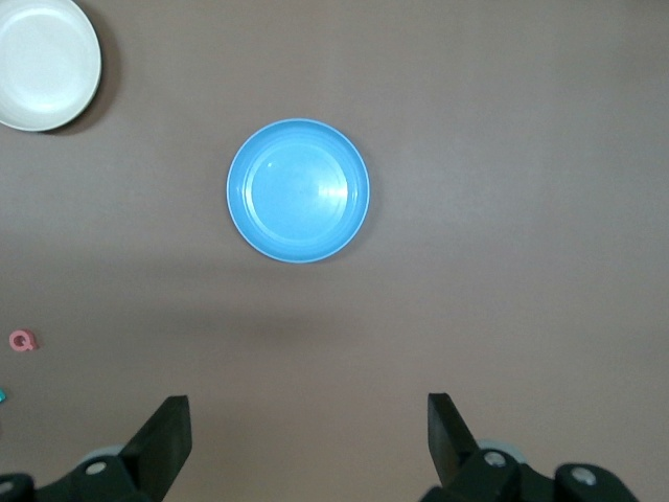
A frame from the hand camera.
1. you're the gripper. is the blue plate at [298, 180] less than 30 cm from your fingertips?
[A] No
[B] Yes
[A] No
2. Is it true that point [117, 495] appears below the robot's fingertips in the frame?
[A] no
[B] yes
[B] yes
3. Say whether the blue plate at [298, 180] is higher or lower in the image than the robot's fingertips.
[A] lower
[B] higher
[B] higher
